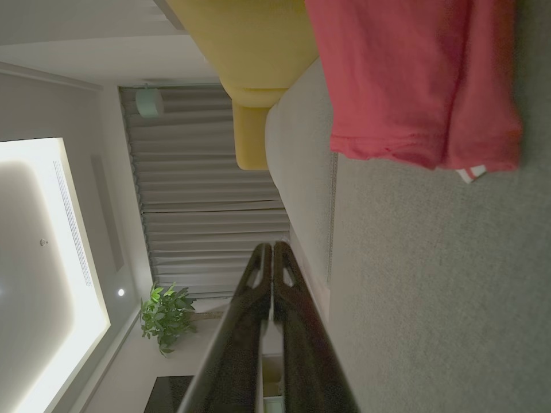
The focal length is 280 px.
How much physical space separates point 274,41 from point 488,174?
62.1 centimetres

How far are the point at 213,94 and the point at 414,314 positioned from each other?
149.26 inches

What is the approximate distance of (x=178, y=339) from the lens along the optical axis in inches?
132.59

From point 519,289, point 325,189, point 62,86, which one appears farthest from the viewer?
point 62,86

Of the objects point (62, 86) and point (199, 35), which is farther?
point (62, 86)

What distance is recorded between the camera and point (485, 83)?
4.75 inches

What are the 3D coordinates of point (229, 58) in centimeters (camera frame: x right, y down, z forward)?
(-13.4, -43.0, 85.5)

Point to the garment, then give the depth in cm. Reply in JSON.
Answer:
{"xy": [419, 85], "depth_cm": 14.5}

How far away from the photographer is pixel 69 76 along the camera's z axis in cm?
267.5

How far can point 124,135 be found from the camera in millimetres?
3527

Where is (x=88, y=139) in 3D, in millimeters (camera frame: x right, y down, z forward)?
(-2114, -757, 3192)

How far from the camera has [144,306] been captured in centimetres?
352.0

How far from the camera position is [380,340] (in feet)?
0.79

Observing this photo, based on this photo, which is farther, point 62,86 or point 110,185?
point 110,185

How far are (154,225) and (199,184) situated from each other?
879 mm

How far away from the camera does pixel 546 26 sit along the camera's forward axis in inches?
4.36

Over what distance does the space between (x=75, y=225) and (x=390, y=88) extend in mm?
3272

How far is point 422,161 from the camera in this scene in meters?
0.15
